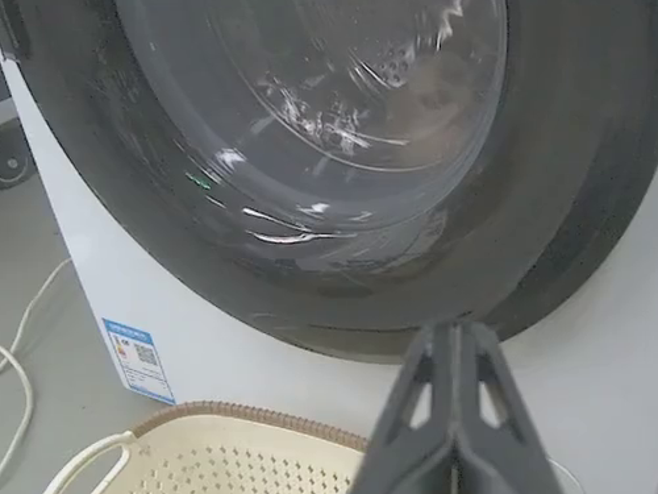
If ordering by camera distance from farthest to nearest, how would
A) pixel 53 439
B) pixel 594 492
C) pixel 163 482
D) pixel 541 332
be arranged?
1. pixel 53 439
2. pixel 163 482
3. pixel 594 492
4. pixel 541 332

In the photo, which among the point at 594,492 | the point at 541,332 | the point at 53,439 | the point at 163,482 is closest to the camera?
the point at 541,332

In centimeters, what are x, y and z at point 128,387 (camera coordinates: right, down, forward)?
(-23.8, 17.1, 81.3)

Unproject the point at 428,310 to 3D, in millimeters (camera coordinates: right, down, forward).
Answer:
(70, 44, 448)

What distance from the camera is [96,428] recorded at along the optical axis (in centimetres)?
81.0

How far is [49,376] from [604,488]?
72.0cm

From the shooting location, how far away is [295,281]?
50.8cm

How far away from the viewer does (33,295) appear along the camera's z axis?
1.072m

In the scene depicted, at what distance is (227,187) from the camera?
548 mm

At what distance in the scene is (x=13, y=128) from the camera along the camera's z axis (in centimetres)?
141.0

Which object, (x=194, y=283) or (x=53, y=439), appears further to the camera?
(x=53, y=439)

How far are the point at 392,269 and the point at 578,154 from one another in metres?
0.162

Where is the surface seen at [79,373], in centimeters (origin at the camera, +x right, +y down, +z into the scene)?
(-32.5, 16.9, 90.2)

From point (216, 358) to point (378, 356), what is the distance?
246mm

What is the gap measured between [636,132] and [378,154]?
0.227m

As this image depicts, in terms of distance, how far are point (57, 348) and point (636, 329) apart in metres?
0.798

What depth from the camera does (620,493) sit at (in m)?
0.499

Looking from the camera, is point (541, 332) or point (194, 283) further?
point (194, 283)

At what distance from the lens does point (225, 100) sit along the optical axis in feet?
1.837

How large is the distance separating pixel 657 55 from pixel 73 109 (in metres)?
0.436

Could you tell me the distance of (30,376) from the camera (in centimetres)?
91.1

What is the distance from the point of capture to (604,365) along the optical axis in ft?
1.455

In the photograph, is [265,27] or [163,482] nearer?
[265,27]
